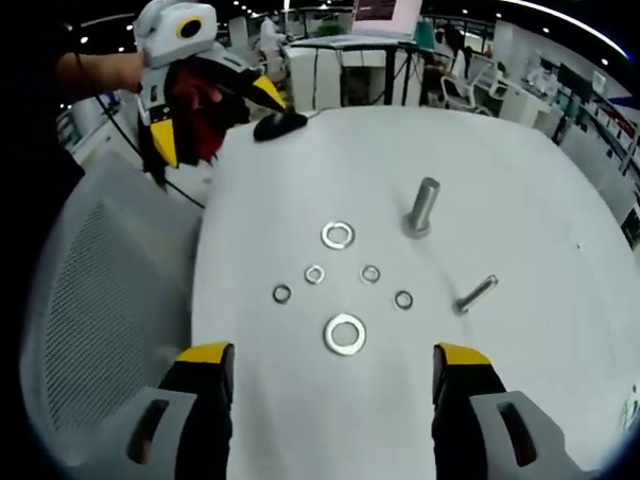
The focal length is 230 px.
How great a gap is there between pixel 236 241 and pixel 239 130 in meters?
0.322

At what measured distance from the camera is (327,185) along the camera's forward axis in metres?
0.291

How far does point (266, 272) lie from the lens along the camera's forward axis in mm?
219

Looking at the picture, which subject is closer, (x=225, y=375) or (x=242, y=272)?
(x=225, y=375)

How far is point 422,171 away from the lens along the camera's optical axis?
303 mm

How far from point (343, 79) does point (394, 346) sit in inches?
83.17

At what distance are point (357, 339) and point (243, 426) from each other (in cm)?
12.6

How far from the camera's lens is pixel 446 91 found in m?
1.457

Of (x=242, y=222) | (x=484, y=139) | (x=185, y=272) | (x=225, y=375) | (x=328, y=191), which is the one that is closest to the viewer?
(x=225, y=375)

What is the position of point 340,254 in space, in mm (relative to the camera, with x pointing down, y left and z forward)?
(14, -20, 226)

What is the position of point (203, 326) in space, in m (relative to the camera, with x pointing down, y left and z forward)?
(0.083, 0.114, 0.187)

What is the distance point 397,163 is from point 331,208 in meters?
0.141

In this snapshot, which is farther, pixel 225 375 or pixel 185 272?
pixel 185 272

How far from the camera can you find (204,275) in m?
0.222

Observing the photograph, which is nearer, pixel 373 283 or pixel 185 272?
pixel 373 283

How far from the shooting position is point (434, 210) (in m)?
0.254

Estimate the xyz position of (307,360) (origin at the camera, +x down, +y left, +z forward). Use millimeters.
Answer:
(98, 11, 166)

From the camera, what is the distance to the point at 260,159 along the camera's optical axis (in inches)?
13.58

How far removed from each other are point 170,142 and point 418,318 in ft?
0.874

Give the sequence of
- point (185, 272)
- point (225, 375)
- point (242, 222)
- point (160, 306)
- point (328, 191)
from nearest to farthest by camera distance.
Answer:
point (225, 375) → point (160, 306) → point (185, 272) → point (242, 222) → point (328, 191)

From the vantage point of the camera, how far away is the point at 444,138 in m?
0.371

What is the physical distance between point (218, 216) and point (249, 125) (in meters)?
0.280

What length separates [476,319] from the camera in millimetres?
169
